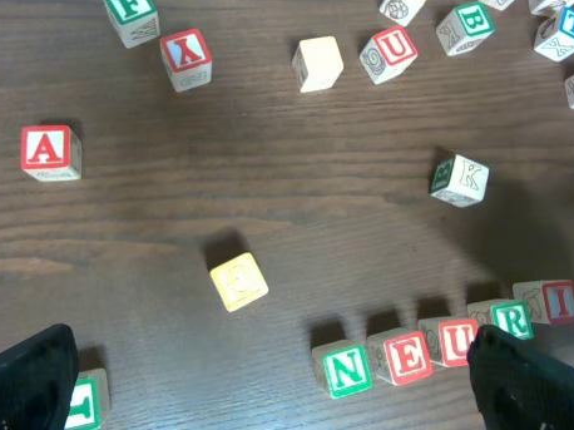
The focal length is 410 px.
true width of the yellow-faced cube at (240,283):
3.0 cm.
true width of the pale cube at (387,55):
4.2 cm.
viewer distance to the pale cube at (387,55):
32.5 cm.
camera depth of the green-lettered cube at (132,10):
29.6 cm.
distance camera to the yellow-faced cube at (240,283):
27.0 cm.
